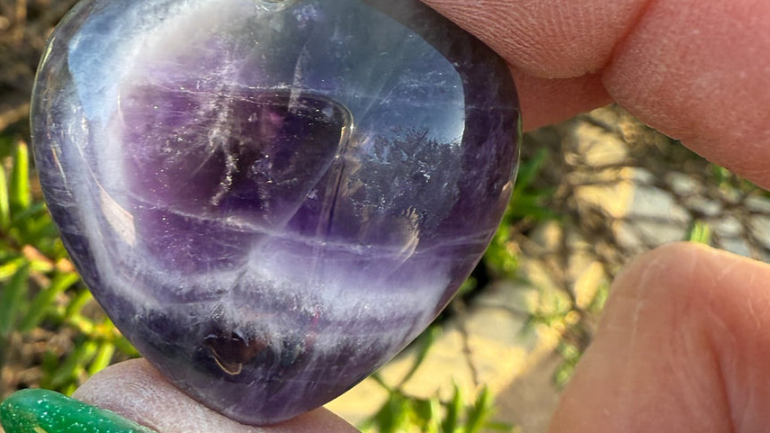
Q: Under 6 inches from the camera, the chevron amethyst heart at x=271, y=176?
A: yep
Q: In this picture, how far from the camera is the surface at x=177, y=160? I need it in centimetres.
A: Maybe 10 centimetres.
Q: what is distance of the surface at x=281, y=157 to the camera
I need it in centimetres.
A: It's about 10 centimetres away.
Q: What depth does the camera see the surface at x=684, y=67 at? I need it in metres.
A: Somewhere near 0.11 metres.
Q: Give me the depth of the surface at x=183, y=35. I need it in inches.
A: It's roughly 4 inches from the lens.
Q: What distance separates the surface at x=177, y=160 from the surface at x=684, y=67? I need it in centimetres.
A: approx 5 centimetres
